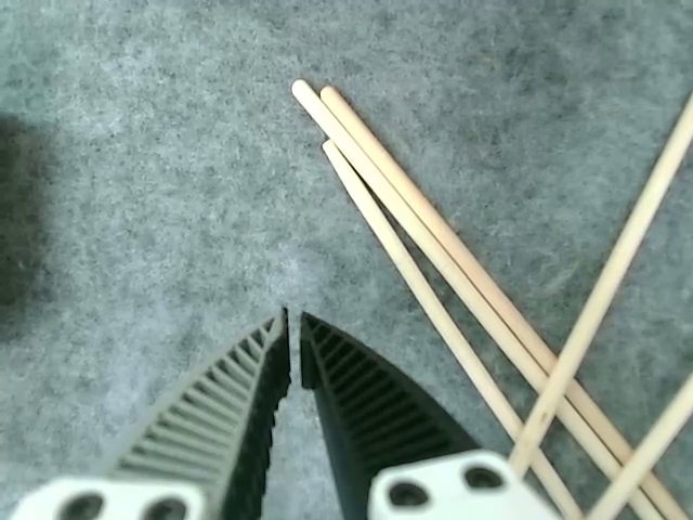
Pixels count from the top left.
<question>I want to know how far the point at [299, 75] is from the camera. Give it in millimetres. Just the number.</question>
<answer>158</answer>
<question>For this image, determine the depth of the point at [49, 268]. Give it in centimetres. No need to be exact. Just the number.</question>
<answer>16</answer>
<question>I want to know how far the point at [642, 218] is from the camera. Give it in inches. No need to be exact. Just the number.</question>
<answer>6</answer>
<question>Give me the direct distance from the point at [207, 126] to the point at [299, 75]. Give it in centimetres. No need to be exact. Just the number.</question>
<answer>3</answer>
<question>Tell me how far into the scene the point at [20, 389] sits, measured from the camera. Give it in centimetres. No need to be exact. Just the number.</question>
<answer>16</answer>
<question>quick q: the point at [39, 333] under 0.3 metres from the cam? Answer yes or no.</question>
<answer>Yes</answer>
